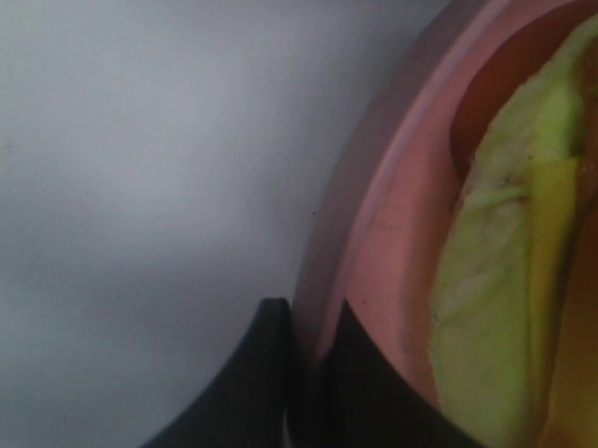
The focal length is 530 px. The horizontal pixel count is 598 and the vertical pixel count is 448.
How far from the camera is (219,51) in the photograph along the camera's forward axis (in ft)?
0.66

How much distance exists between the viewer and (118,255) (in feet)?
0.68

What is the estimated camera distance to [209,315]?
23.1cm

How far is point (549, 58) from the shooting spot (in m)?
0.12

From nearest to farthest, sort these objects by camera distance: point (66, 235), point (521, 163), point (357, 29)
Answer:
point (521, 163) < point (66, 235) < point (357, 29)

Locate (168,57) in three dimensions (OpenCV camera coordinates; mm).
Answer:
(-48, -61, 193)

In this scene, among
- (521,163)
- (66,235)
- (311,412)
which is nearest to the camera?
(311,412)

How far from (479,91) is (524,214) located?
0.096ft

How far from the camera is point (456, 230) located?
0.406 feet

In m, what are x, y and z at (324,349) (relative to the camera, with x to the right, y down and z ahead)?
(0.004, 0.022, 0.095)

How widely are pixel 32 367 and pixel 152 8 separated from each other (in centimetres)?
14.0

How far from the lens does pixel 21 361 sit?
203mm

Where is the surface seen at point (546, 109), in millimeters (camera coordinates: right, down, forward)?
(54, -25, 116)

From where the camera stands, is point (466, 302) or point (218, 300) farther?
point (218, 300)

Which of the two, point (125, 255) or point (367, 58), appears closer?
point (125, 255)

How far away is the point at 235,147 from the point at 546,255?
0.424 ft

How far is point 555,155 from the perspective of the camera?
0.12m

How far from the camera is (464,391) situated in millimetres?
130

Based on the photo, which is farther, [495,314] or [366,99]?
[366,99]

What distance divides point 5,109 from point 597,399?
18.6cm

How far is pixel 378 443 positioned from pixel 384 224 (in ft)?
0.21

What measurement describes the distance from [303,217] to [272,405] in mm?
161

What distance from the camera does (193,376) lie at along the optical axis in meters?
0.24
